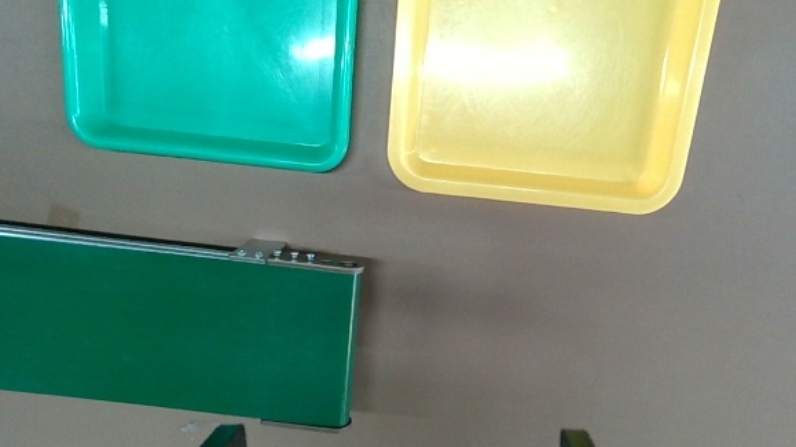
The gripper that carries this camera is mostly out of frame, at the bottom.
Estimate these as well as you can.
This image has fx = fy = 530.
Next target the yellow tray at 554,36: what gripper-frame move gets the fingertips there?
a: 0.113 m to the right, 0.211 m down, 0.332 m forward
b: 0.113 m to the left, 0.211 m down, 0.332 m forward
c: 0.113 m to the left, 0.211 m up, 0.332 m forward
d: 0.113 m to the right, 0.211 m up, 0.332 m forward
d
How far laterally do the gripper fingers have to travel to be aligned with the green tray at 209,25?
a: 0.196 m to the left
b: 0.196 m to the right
a
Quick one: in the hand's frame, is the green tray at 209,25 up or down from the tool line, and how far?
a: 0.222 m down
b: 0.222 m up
b
